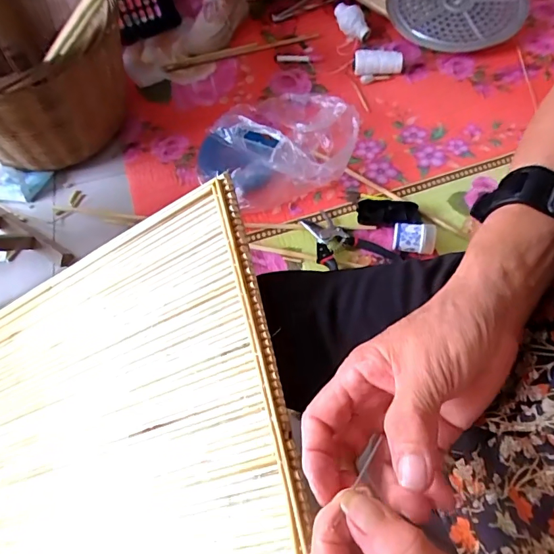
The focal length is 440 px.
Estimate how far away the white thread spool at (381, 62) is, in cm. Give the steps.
Edge pixels: (353, 62), (403, 62)
True span ≈ 11.8 cm
Span in the image = 403 - 353 = 50 px
Depth = focal length × true span / span in the image = 440 × 11.8 / 50 = 103.8 cm
